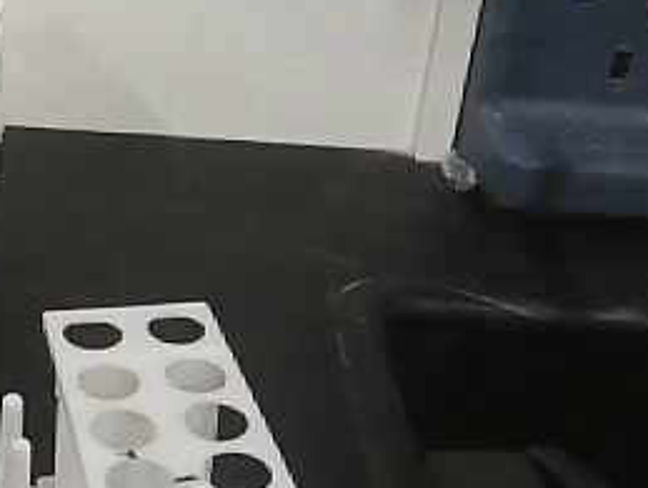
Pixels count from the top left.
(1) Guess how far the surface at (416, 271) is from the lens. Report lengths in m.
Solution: The camera is 0.759m from the surface at (416, 271).
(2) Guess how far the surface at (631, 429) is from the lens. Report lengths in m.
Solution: The camera is 0.694m from the surface at (631, 429).
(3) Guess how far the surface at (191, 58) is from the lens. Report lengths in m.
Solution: The camera is 0.861m from the surface at (191, 58).
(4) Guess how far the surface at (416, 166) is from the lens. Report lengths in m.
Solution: The camera is 0.888m from the surface at (416, 166).
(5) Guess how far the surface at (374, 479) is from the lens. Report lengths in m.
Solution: The camera is 0.584m from the surface at (374, 479).
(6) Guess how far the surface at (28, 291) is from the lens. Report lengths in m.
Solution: The camera is 0.681m from the surface at (28, 291).
